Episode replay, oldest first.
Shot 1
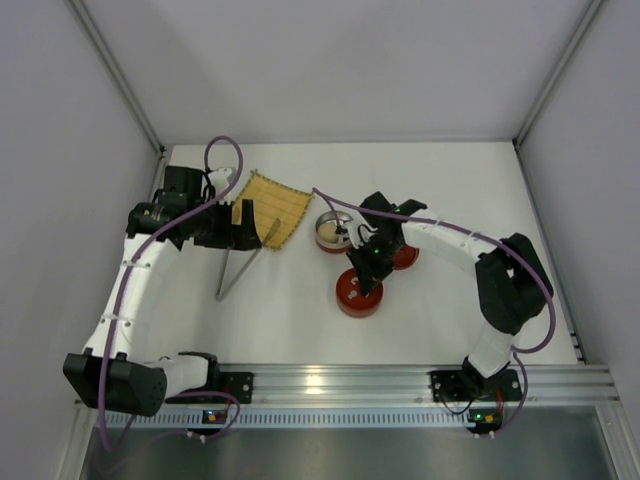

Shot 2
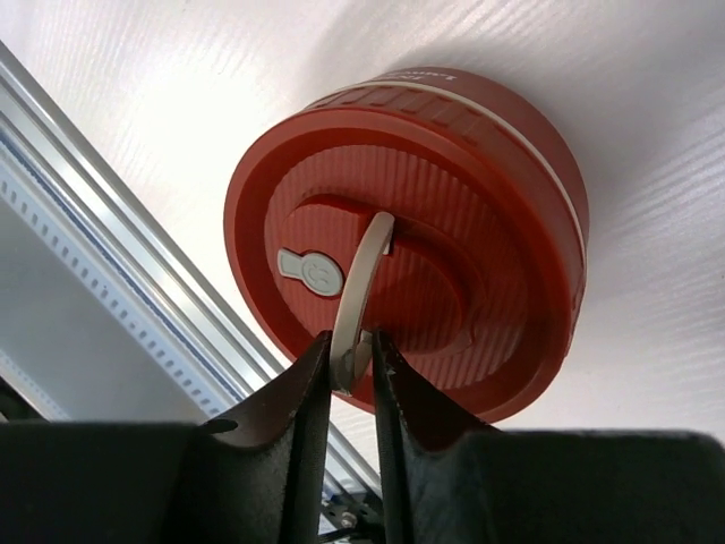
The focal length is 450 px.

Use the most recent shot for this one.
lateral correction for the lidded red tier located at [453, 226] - Right
